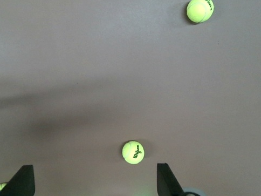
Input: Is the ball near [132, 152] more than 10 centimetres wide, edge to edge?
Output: No
